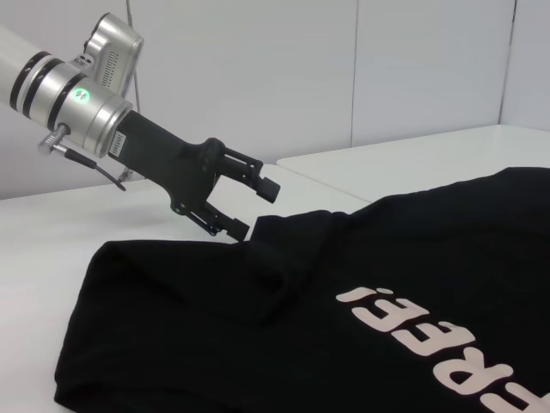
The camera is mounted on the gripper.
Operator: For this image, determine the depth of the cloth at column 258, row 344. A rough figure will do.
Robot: Approx. 36 cm.
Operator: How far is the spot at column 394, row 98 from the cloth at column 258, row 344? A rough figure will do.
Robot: Approx. 75 cm.
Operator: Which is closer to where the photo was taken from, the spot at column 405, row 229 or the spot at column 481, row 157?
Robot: The spot at column 405, row 229.
